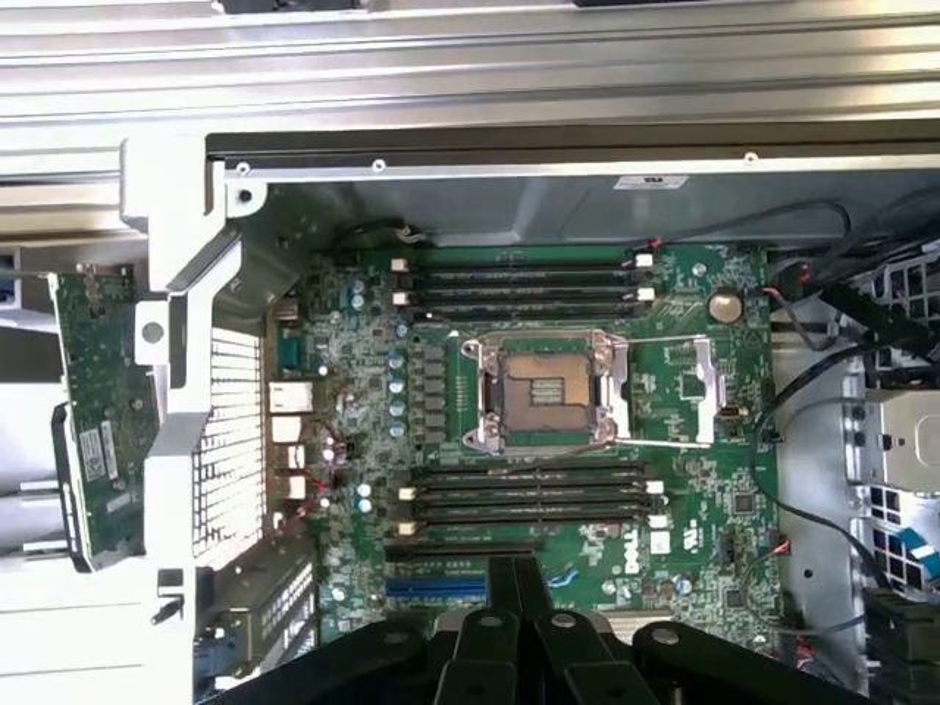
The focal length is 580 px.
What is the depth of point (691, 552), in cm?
35.6
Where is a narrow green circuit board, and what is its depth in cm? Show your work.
Location: (106, 432)
Edge pixels: (101, 276), (110, 563)
Size in pixels = √((110 − 101)² + (563 − 276)²) = 287 px
Real size ≈ 15.7 cm
Distance = focal length × real size / size in pixels = 580 × 15.7 / 287 = 31.7 cm
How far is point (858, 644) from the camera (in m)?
0.323
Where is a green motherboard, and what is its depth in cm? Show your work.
Location: (552, 403)
Edge pixels: (306, 448), (746, 448)
Size in pixels = 746 − 306 = 440 px
Real size ≈ 27.4 cm
Distance = focal length × real size / size in pixels = 580 × 27.4 / 440 = 36.1 cm
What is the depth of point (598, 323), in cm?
36.2
